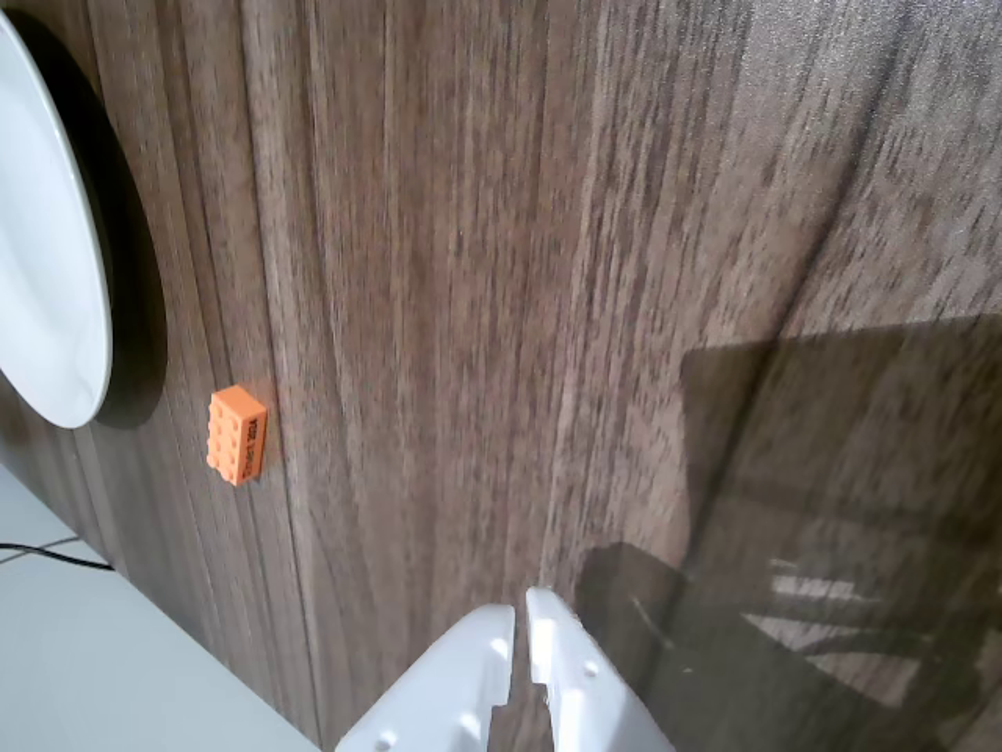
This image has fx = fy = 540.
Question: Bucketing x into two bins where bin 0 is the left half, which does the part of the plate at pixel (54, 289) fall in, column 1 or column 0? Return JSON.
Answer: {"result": "column 0"}

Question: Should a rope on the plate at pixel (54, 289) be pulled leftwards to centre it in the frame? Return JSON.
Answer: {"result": "no"}

